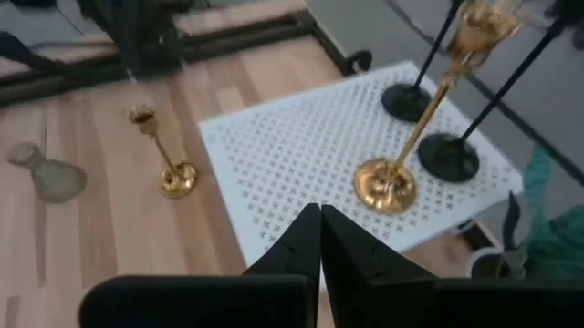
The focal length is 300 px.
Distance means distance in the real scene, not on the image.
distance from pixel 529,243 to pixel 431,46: 88 in.
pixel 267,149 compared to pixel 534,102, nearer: Pixel 267,149.
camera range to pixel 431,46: 85 in.
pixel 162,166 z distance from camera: 20 in.
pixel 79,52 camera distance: 25 in.
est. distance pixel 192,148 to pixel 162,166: 2 in.
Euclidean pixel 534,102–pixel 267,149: 87 in.
